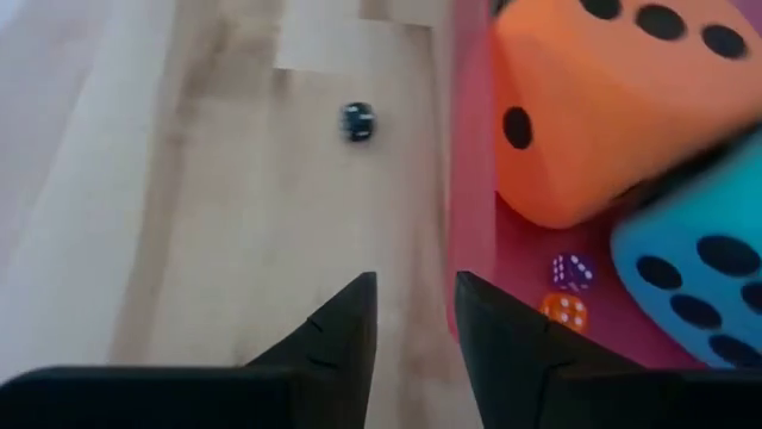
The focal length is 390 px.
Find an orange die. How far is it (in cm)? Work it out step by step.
Location: (564, 309)
Edge pixels: (544, 299), (586, 319)
Apparent span = √((586 − 544)² + (319 − 299)²) = 47 px
Physical span ≈ 2.0 cm
Depth = focal length × physical span ÷ apparent span = 390 × 2.0 ÷ 47 = 16.6 cm
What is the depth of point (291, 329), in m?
0.15
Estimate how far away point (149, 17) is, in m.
0.21
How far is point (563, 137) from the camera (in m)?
0.14
